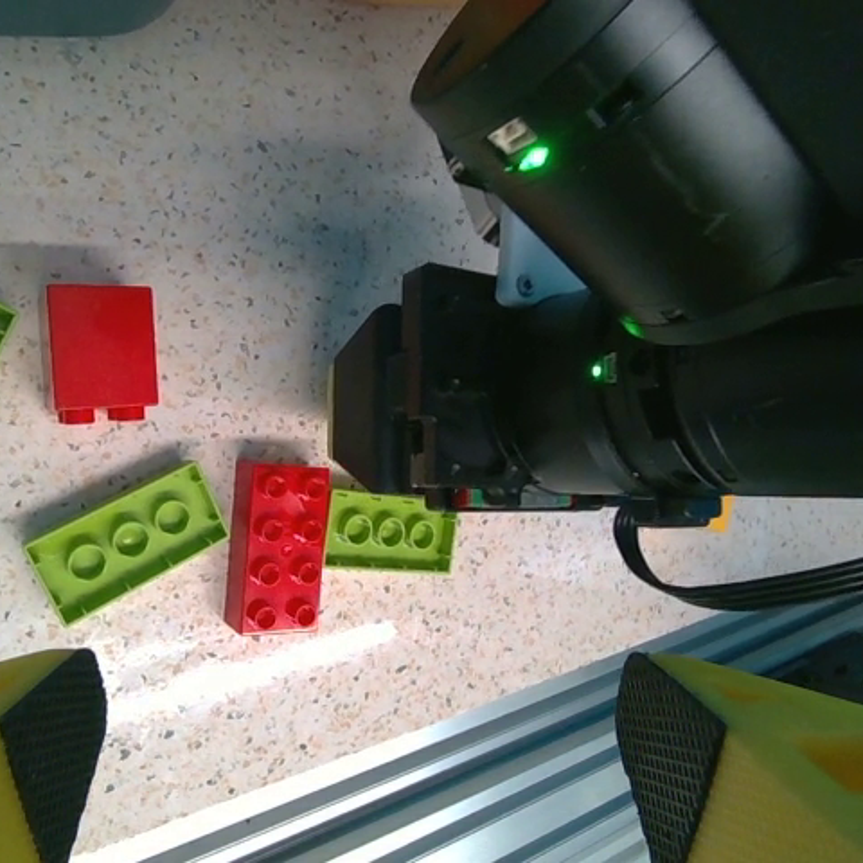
Horizontally, is the short green brick at x=389, y=533 to the left or right of the gripper in the frame?
[a] left [b] right
b

Would the red brick at x=279, y=547 be too far for the gripper if its fingertips can move just 120 mm?
[a] Yes [b] No
a

